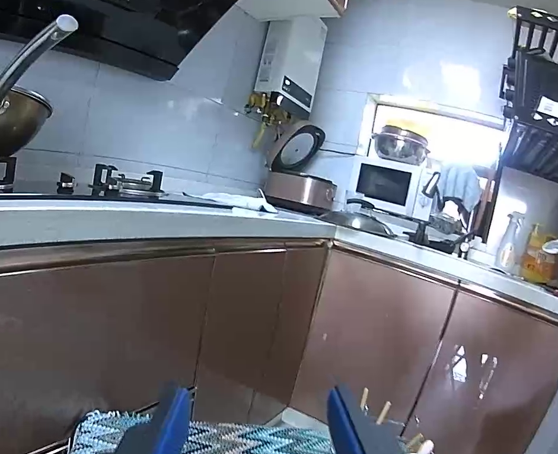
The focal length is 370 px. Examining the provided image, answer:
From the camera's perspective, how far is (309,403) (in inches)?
49.24

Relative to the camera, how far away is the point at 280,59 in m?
1.515

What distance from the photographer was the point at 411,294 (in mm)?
1095

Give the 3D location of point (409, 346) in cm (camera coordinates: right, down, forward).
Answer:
(43.0, 37.2, 108.7)

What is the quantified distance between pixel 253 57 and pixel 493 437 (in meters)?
1.778

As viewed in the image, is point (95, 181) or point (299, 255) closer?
point (95, 181)

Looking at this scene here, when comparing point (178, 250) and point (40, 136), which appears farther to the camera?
point (40, 136)

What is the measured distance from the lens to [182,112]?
128.1 centimetres

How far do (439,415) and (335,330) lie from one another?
475 mm

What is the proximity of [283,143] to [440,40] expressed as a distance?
102.6 centimetres

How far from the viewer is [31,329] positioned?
38.8 cm

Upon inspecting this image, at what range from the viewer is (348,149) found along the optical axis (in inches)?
71.35

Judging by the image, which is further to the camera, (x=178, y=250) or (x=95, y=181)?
(x=95, y=181)

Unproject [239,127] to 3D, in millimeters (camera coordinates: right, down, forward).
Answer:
(-169, -444, 1574)

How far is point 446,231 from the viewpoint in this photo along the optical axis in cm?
149.4

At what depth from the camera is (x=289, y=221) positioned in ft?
3.077

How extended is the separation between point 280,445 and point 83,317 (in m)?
0.379
